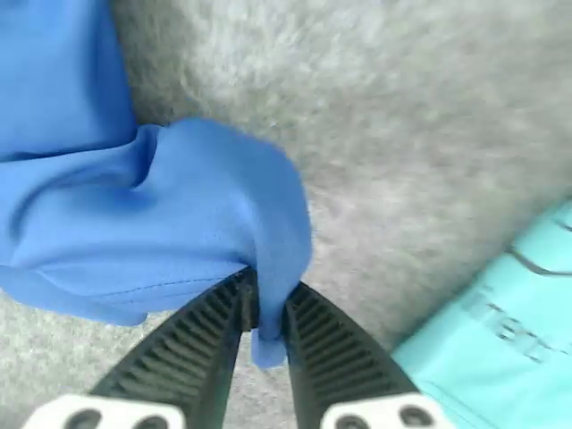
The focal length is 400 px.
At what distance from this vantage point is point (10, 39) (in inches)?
5.28

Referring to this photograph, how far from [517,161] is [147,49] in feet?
0.57

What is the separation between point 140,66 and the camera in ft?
0.56

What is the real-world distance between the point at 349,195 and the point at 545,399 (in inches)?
6.67

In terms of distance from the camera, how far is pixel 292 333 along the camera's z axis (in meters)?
0.10

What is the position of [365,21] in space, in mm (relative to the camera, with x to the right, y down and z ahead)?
(29, -79, 165)

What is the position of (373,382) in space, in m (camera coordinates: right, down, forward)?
(0.017, 0.035, 0.086)

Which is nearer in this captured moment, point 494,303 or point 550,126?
point 550,126

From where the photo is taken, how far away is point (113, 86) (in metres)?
0.15

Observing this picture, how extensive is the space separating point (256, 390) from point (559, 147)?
21.5 cm

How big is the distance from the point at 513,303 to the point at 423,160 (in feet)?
0.29

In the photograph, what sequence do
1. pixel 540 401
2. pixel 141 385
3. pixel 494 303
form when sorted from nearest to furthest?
pixel 141 385
pixel 494 303
pixel 540 401

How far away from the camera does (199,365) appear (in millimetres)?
90

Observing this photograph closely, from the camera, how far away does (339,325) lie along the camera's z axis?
0.346 feet

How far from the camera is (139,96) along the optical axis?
179 millimetres

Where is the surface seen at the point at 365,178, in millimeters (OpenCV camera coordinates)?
(35, -18, 196)

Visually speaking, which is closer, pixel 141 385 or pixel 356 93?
pixel 141 385

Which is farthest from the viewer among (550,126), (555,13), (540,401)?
(540,401)

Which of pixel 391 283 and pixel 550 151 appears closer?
pixel 550 151

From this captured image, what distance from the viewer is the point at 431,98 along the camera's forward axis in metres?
0.18

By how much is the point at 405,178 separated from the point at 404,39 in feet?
0.20

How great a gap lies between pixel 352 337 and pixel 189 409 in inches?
1.66

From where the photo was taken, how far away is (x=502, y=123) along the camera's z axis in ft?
0.60
